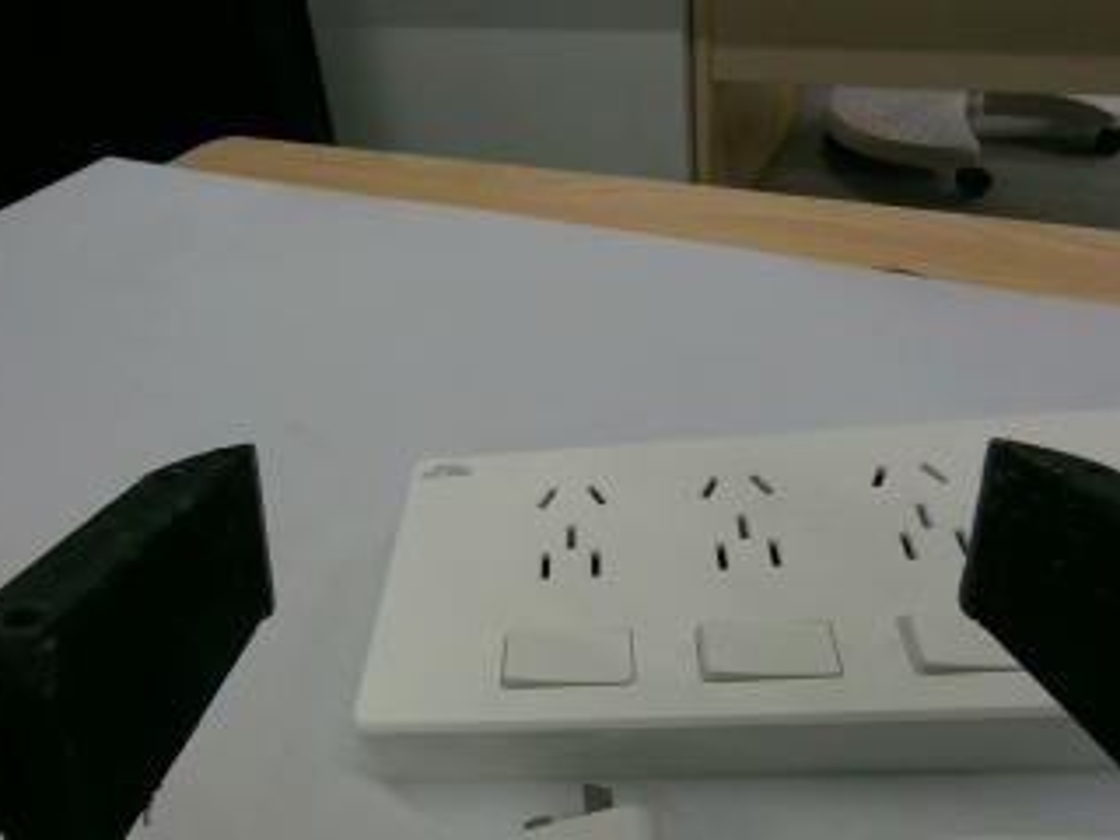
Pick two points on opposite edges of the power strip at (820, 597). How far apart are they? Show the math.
Real span: about 8.6 cm
Edges: (812, 435), (830, 771)
Apparent span = sqrt((830 - 812)^2 + (771 - 435)^2) = 336 px
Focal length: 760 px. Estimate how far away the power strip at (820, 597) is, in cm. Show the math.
Distance = focal length * real span / apparent span = 760 * 8.6 / 336 = 19.5 cm
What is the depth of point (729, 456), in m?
0.210
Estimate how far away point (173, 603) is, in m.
0.073
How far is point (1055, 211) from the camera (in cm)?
147.2
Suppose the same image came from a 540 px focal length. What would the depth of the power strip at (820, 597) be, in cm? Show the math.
Distance = focal length * real span / apparent span = 540 * 8.6 / 336 = 13.8 cm
